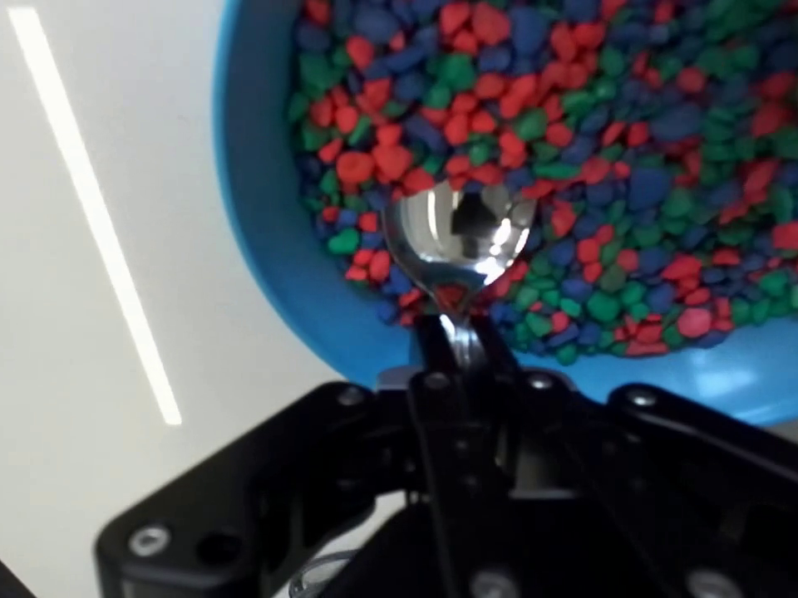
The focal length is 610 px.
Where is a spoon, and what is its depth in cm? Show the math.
Location: (455, 231)
Opposite edges: (382, 225), (495, 280)
Apparent span = sqrt((495 - 382)^2 + (280 - 225)^2) = 126 px
Physical span: about 3.4 cm
Distance = focal length * physical span / apparent span = 610 * 3.4 / 126 = 16.5 cm
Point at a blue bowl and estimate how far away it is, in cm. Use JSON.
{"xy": [777, 374], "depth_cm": 16.6}
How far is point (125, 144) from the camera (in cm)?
19.9
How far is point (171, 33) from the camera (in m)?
0.17
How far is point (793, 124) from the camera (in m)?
0.13
